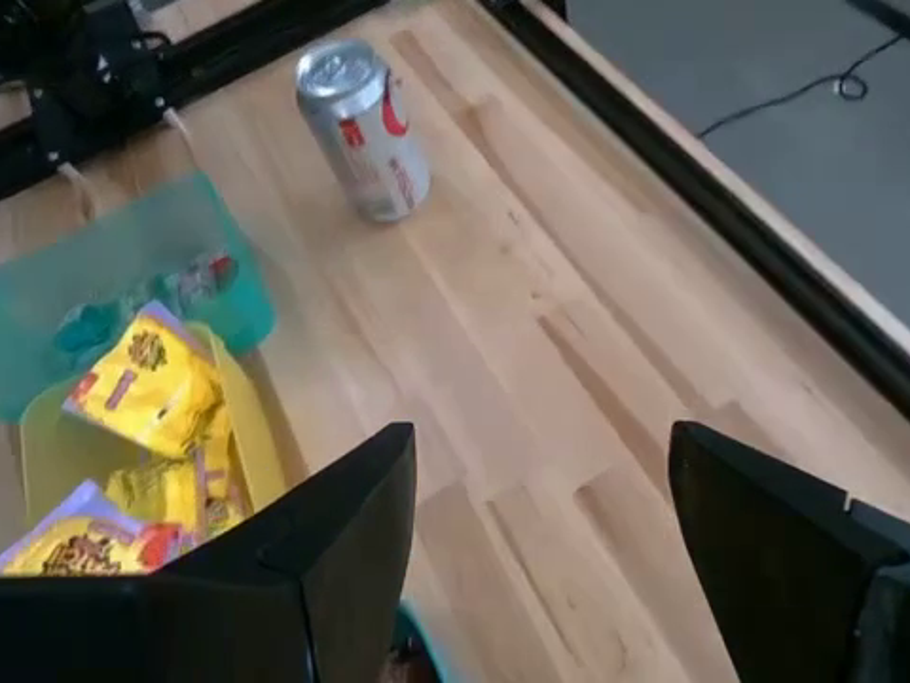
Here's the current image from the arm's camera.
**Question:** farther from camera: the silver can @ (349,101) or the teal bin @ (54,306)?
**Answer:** The teal bin.

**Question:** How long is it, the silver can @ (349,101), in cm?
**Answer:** 12.6 centimetres.

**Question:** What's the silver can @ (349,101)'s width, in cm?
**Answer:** 6.0 centimetres.

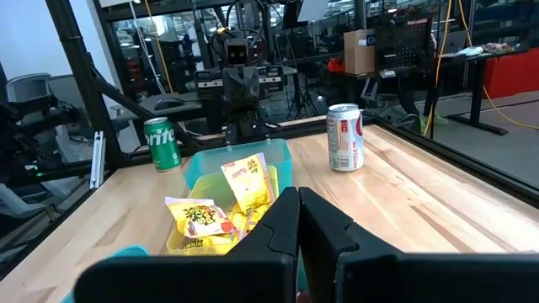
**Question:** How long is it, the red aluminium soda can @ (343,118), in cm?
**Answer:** 12.7 centimetres.

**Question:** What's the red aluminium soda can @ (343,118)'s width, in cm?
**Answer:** 6.4 centimetres.

